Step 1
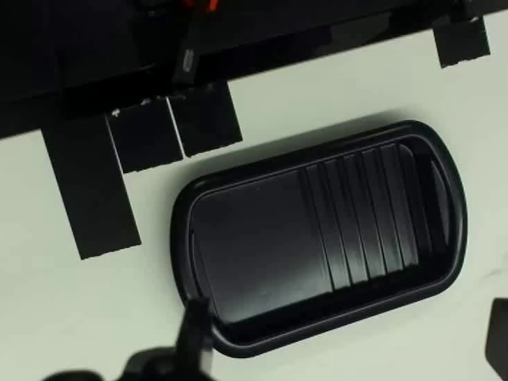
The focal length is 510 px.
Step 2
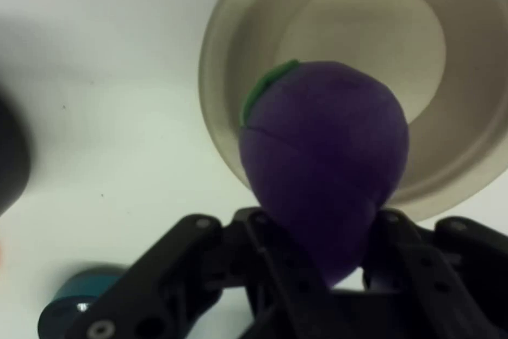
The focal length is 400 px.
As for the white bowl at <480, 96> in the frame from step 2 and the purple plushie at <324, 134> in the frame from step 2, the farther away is the white bowl.
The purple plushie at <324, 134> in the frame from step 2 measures 59 millimetres across.
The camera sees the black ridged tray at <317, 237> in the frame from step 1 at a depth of 450 millimetres.
